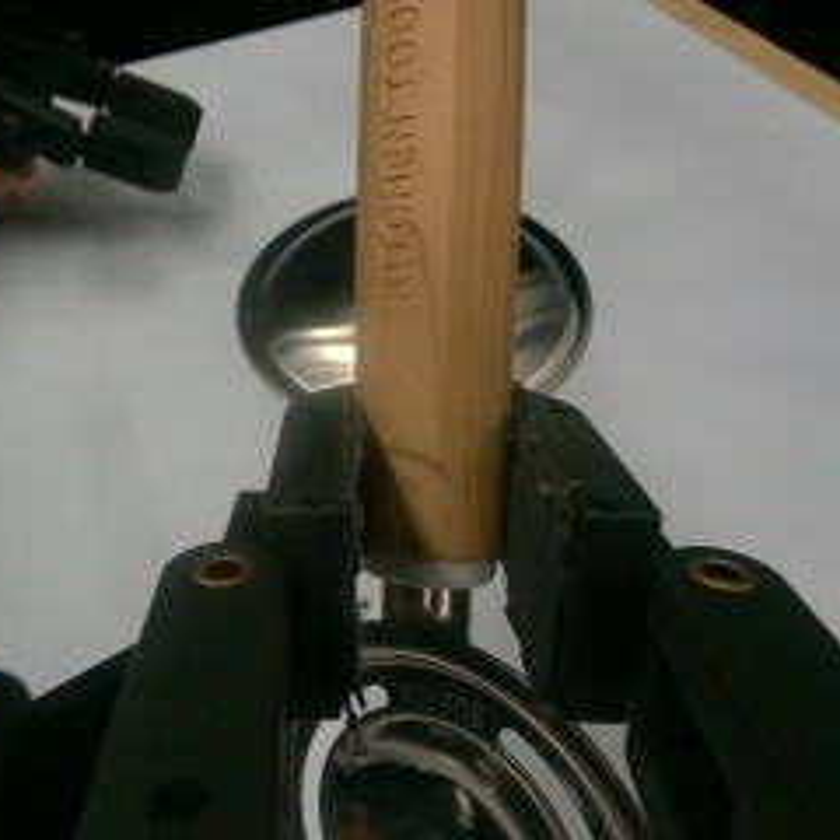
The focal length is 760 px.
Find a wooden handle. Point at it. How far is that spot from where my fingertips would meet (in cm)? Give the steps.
Where the fingertips would meet: pixel (412, 463), depth ≈ 11.2 cm
Wooden handle: pixel (442, 43), depth ≈ 9.4 cm
Ahead = object depth − fingertip depth = 9.4 − 11.2 = -1.8 cm
Right of the fingertips ≈ 0.2 cm
Down from the fingertips ≈ -5.3 cm
Distance = √(ahead² + right² + down²) = √((-1.8)² + 0.2² + (-5.3)²) = 5.6 cm
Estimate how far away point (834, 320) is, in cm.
30.1
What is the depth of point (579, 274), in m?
0.323
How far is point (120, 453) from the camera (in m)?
0.284
